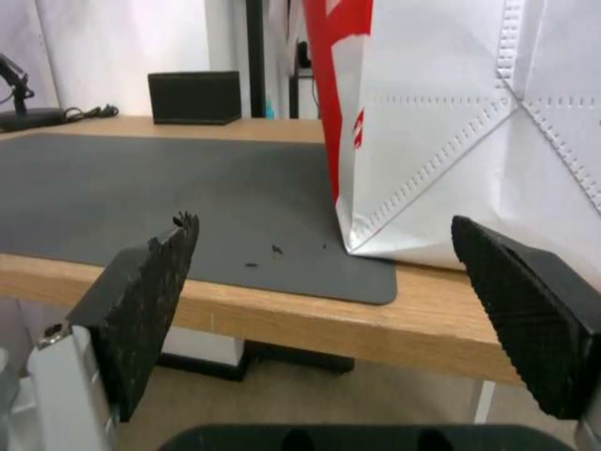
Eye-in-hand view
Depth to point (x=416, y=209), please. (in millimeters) 238 mm
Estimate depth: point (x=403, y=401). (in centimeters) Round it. 112 cm
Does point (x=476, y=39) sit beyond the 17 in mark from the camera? No
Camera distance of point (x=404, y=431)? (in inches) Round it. 2 in
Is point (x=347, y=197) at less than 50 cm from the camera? Yes
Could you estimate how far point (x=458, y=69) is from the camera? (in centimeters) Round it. 21 cm
